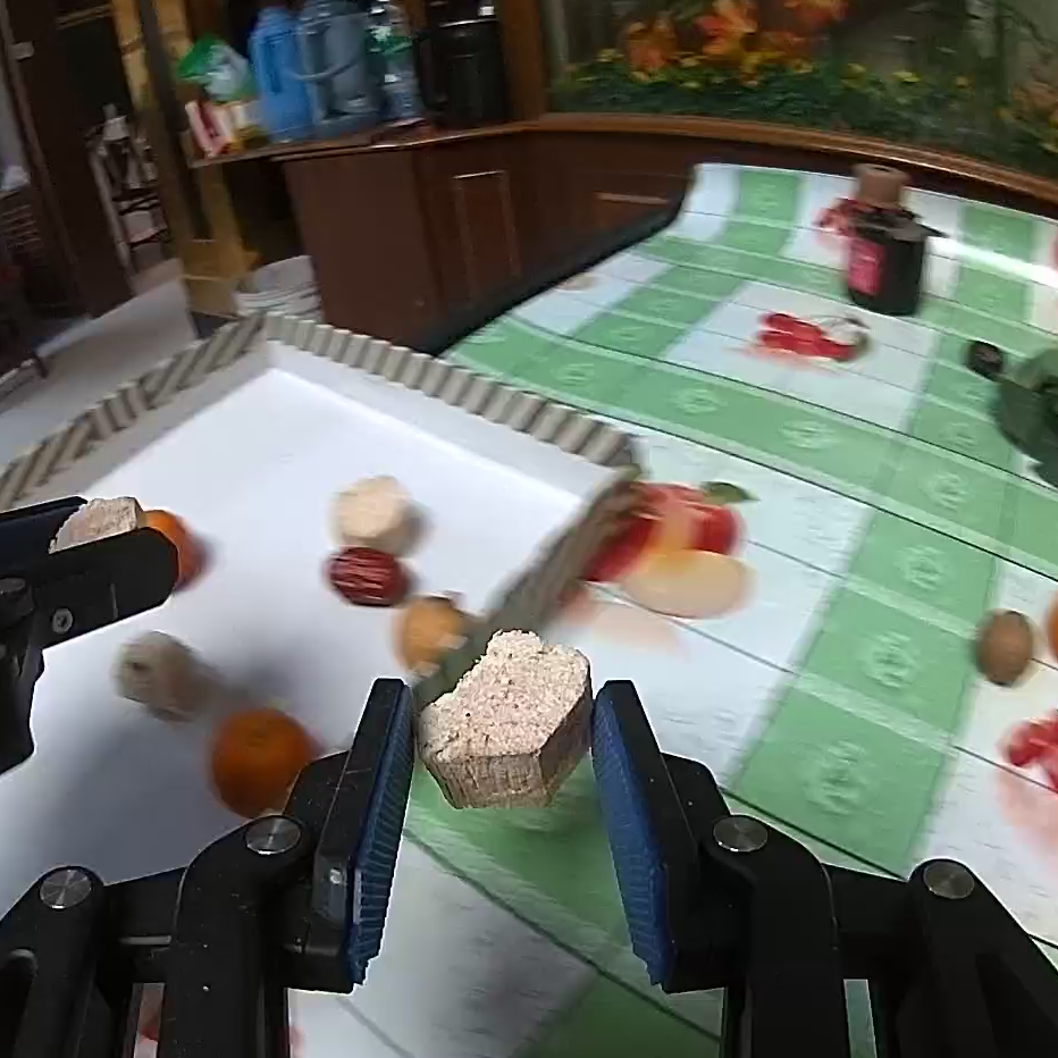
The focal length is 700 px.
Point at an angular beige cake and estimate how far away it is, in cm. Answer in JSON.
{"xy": [505, 736], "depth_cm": 11.1}
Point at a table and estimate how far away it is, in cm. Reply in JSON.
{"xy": [788, 476], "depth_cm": 27.1}
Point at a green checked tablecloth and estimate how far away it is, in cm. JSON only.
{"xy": [883, 514], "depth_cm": 24.5}
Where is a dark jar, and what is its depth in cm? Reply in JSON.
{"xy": [883, 253], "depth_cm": 35.7}
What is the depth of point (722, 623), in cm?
22.0
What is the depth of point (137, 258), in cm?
362.6
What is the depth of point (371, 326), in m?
1.634
